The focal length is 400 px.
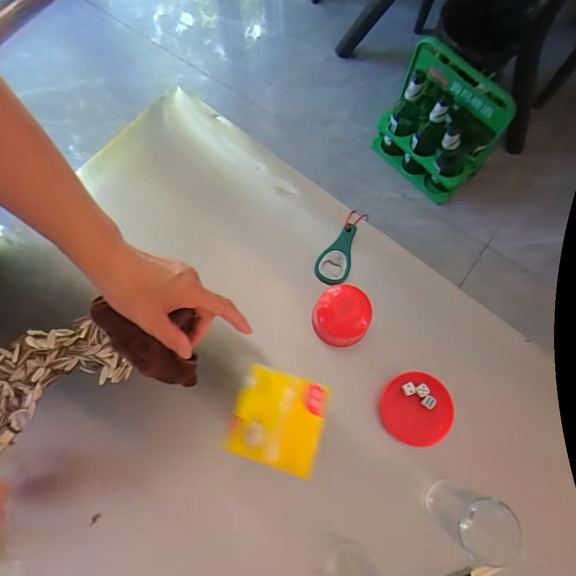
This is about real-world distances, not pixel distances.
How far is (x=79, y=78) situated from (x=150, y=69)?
0.703ft

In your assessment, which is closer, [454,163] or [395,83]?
[454,163]

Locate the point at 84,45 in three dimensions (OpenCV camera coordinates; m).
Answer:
(-0.596, -0.710, 1.166)

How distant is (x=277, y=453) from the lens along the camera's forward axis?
0.390 m

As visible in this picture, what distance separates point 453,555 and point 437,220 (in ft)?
2.577

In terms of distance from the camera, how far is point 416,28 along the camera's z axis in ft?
3.825

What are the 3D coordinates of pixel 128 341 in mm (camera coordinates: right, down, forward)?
(-135, 45, 336)

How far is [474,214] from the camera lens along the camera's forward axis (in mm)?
1035

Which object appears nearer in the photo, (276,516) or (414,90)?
(276,516)

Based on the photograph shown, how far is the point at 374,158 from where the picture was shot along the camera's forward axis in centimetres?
107.6

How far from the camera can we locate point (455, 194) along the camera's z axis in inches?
41.66

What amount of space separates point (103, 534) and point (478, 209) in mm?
1127

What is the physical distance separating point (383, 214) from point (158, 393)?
0.710 m

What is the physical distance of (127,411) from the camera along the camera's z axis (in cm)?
88.8

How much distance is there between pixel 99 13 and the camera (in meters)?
1.151

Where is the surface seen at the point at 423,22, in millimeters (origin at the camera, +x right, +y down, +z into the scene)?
(400, -786, 1179)

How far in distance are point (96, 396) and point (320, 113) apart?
0.921 meters

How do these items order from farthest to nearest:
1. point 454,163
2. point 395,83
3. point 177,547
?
point 395,83
point 454,163
point 177,547

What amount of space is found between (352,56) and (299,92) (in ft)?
0.635

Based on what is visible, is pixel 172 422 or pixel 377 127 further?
pixel 377 127

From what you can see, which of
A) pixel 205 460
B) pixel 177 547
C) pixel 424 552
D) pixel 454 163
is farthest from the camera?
pixel 454 163

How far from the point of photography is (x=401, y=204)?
1.052 metres

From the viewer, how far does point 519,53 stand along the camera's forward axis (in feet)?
3.033
